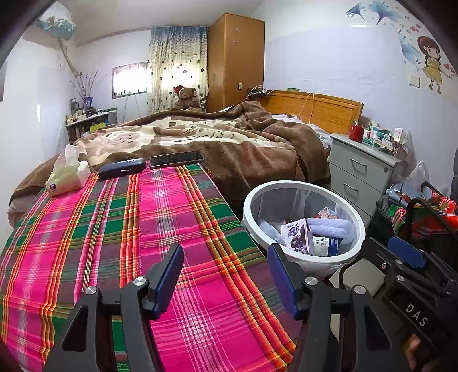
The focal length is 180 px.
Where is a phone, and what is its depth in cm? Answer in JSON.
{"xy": [175, 159], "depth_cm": 47.7}
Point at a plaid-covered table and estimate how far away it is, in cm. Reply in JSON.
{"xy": [114, 228], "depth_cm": 24.7}
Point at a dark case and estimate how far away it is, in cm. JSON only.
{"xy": [121, 168], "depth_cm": 40.4}
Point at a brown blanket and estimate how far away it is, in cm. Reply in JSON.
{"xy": [215, 140], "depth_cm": 75.4}
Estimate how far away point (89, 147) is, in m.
0.77
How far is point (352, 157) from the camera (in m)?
0.68
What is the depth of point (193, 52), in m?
1.89
